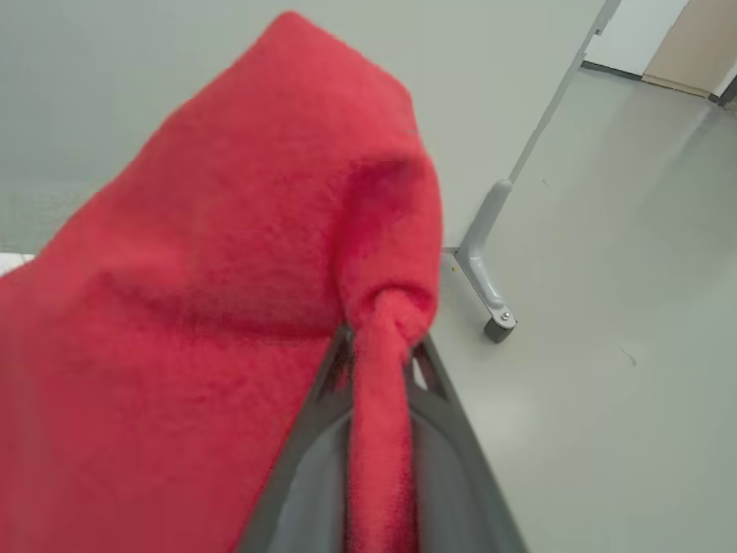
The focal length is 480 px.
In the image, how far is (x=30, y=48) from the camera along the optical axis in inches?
20.35

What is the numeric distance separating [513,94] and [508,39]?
0.318 feet

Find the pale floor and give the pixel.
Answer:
(711, 381)

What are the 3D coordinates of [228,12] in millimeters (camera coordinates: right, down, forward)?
(-167, -313, 567)

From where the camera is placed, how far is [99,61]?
0.551 meters

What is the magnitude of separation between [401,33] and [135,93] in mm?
358

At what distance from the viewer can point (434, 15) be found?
662 millimetres

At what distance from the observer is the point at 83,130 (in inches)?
23.53

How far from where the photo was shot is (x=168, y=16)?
1.794 feet

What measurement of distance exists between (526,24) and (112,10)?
0.553 meters

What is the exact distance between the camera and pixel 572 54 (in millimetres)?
782

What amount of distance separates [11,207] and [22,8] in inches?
13.12

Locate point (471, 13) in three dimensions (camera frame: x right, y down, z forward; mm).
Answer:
(142, -368, 678)

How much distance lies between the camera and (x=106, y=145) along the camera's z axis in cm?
62.1

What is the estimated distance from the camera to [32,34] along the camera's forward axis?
0.509 metres
